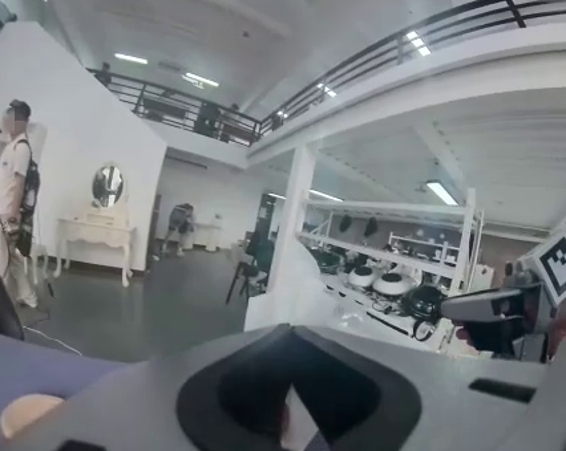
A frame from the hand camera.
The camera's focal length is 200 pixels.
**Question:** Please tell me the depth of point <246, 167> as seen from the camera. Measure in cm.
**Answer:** roughly 480.5 centimeters

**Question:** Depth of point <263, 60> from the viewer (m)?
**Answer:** roughly 4.870 meters

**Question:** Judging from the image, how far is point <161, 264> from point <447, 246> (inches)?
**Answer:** roughly 298.9 inches

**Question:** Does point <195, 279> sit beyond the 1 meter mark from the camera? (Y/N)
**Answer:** Y

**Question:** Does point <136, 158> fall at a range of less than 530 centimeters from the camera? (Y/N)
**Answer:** Y

